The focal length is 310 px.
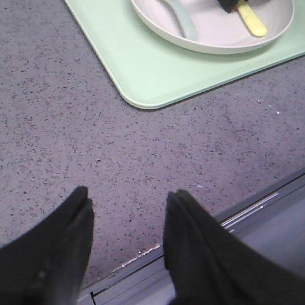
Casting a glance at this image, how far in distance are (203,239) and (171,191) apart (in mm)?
213

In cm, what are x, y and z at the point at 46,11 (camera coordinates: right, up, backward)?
(-14.2, 19.0, -40.7)

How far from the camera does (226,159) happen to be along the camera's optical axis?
325 millimetres

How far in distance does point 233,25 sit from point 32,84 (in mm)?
278

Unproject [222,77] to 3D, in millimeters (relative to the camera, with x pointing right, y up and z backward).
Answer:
(85, 91, -378)

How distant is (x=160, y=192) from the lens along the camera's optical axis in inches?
11.73

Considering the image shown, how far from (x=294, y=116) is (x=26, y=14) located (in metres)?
0.358

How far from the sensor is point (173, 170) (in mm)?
311

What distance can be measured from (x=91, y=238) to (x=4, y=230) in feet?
0.608

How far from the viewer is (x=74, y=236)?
0.291 ft

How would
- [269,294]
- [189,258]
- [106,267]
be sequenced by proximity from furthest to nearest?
[106,267] → [189,258] → [269,294]

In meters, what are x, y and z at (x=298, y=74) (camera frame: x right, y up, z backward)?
(0.183, 0.098, -0.399)

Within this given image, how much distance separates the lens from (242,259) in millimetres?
78

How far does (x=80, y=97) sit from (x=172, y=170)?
13.2 centimetres

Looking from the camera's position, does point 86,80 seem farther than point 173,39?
No

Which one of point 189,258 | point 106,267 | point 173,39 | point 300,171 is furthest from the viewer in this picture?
point 173,39

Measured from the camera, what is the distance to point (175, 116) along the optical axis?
34.4cm

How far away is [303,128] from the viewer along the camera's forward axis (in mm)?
356

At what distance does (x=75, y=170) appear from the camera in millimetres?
298

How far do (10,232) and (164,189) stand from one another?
5.52 inches

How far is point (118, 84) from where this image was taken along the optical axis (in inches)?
13.59

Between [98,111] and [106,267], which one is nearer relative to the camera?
[106,267]

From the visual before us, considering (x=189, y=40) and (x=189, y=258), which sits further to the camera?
(x=189, y=40)
